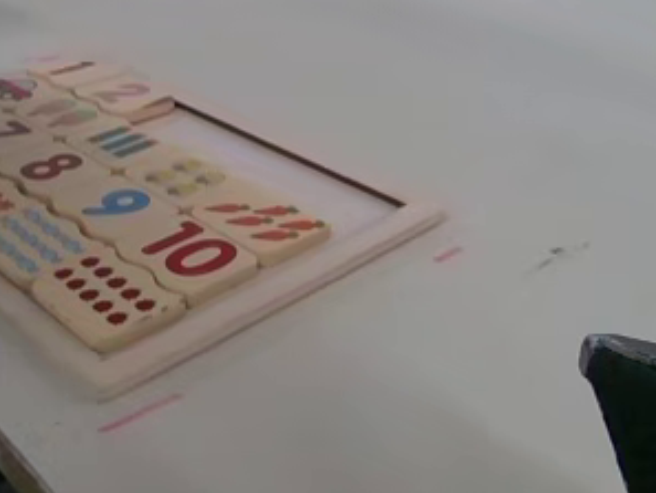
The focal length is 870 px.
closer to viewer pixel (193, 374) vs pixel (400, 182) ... pixel (193, 374)
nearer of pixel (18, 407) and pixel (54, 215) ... pixel (18, 407)
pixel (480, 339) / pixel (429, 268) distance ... 3.5 centimetres
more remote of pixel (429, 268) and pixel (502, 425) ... pixel (429, 268)
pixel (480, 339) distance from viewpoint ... 23.1 centimetres
